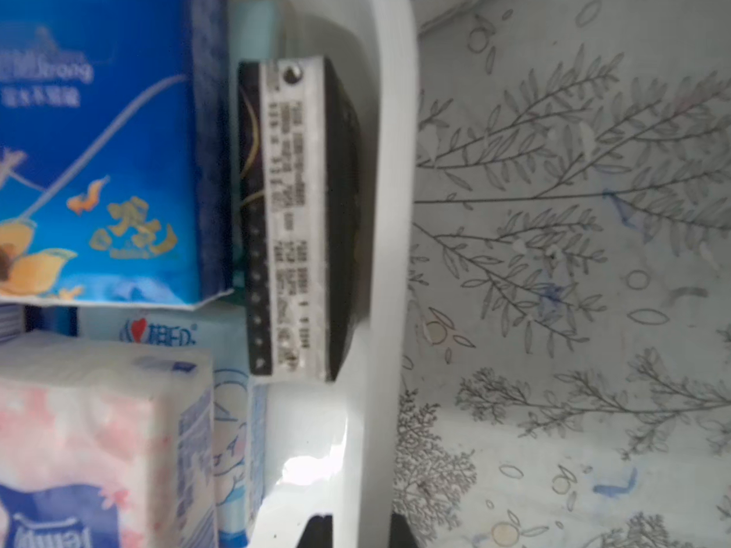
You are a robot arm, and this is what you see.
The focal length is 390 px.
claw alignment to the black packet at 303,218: Left by 0.4 inches / up by 2.7 inches.
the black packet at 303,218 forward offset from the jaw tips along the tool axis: 0.7 inches.
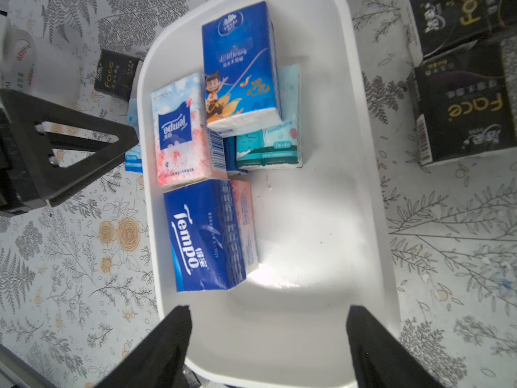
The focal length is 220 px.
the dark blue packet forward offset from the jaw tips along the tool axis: 2.4 inches.
